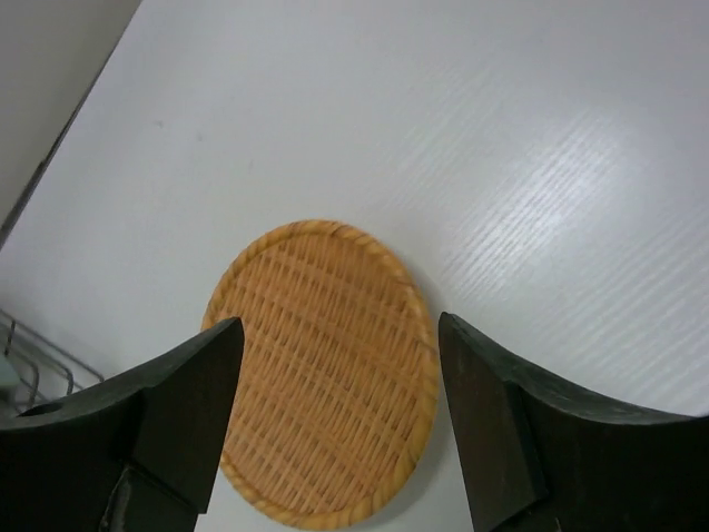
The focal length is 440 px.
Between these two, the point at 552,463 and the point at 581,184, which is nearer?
the point at 552,463

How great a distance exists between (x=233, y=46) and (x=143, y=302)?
22.8 centimetres

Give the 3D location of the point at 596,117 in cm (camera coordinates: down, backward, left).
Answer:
(-7.3, -21.3, -11.8)

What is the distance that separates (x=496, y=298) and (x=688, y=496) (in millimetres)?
186

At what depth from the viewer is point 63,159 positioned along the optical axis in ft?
1.609

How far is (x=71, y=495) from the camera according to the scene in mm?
61

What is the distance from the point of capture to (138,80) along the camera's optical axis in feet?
1.421

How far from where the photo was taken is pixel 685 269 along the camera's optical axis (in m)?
0.185

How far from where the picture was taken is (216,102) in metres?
0.365

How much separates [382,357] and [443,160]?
0.116 metres

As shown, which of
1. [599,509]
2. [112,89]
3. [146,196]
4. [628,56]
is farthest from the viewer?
[112,89]

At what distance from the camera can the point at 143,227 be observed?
0.388m

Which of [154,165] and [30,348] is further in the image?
[30,348]

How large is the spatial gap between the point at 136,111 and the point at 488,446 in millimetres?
451

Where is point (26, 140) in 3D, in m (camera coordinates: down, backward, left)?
(-0.153, -0.534, 0.401)

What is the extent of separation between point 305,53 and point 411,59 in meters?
0.089

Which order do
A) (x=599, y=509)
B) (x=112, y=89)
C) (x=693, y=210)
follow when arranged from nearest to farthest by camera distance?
(x=599, y=509), (x=693, y=210), (x=112, y=89)

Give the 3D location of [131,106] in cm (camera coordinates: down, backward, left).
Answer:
(-15.8, -43.3, 22.0)

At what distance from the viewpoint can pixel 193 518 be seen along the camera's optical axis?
103 mm

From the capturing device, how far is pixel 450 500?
0.219 m

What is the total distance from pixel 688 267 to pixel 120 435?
21.5 cm

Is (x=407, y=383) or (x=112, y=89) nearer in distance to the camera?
(x=407, y=383)

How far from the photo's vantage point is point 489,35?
24.9cm
